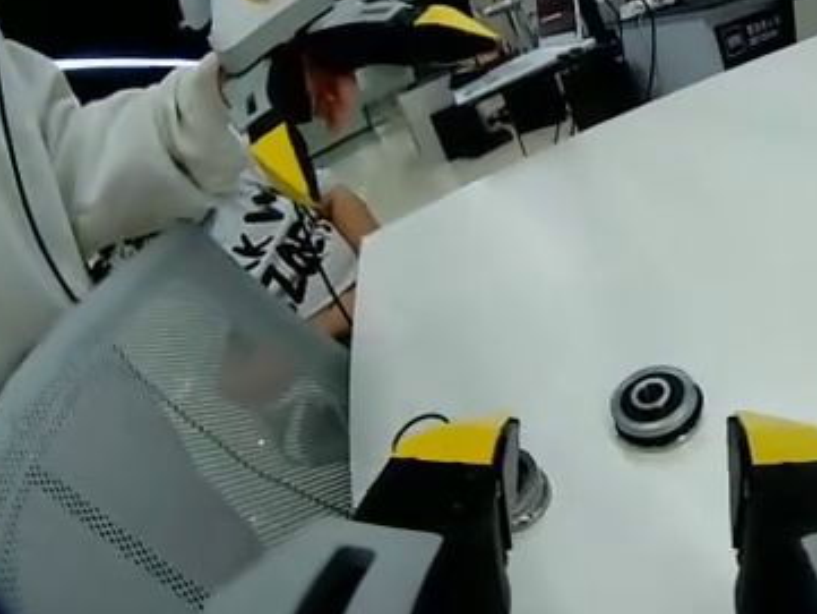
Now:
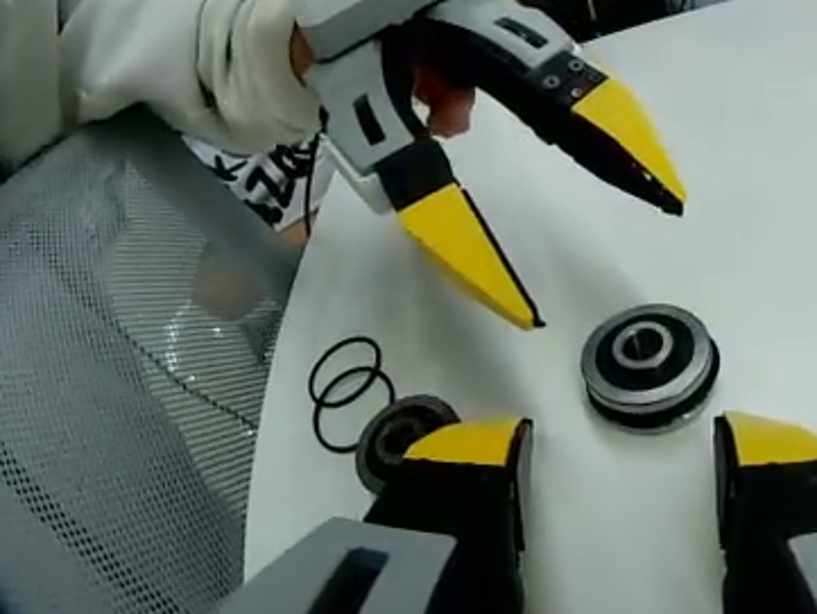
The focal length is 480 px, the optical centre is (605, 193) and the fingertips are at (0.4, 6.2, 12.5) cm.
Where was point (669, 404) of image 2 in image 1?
[670, 429]
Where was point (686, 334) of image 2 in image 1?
[680, 384]
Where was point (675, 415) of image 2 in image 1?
[675, 437]
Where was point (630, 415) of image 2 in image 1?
[646, 439]
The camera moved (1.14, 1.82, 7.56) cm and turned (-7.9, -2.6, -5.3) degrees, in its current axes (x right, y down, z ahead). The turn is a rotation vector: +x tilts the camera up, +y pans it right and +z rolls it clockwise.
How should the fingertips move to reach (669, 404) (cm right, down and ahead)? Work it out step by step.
In image 1: (670, 429)
Lens distortion: too large to triangulate
Estimated depth: about 12.8 cm
Right of the camera: about 1.8 cm
Down from the camera: about 6.1 cm
From the fingertips = (right, down, depth) - fingertips = (1.8, 6.1, 12.8) - (0.4, 6.2, 12.5) = (1.4, -0.1, 0.3) cm
Would closing now pinch that exact spot? yes
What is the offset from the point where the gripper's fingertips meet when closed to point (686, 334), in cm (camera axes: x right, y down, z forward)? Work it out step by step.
In image 1: (680, 384)
Lens distortion: too large to triangulate
Estimated depth: about 14.5 cm
Right of the camera: about 2.6 cm
Down from the camera: about 4.4 cm
From the fingertips = (right, down, depth) - fingertips = (2.6, 4.4, 14.5) - (0.4, 6.2, 12.5) = (2.2, -1.8, 2.0) cm
Would closing now pinch that exact spot? no
